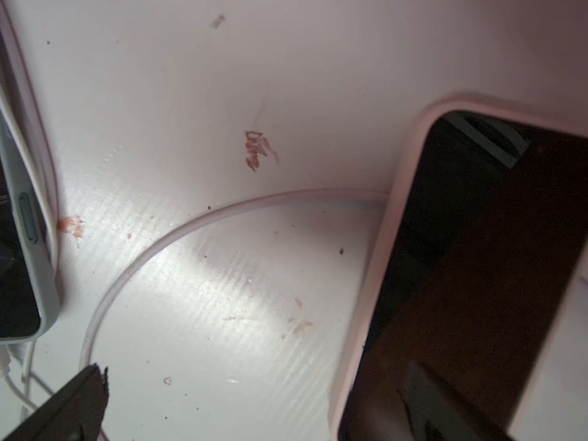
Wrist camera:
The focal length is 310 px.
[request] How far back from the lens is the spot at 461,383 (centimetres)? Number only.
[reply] 15.3
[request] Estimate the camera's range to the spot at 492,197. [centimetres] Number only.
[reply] 13.5
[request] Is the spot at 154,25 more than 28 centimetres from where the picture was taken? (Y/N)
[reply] N.
